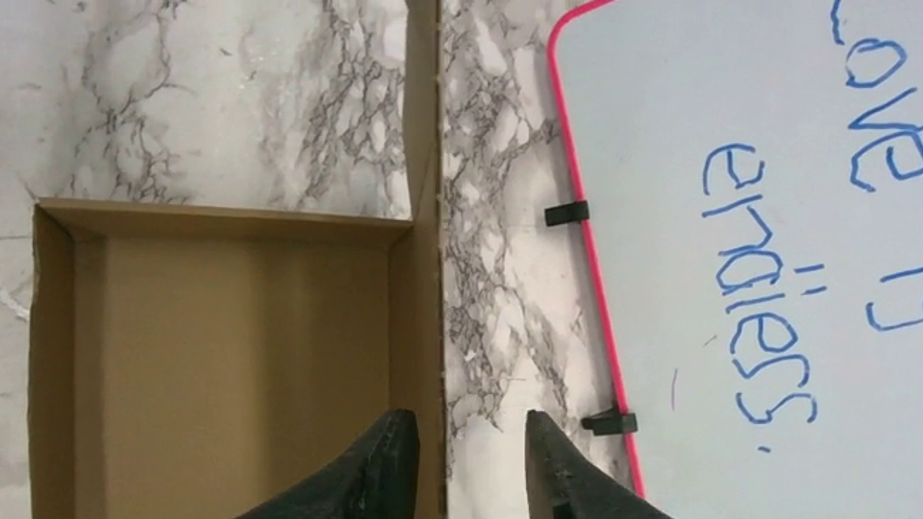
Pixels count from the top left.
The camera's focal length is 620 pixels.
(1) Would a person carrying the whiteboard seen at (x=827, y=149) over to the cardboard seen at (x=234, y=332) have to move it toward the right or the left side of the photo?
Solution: left
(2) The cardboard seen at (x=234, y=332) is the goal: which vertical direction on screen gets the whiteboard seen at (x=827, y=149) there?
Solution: down
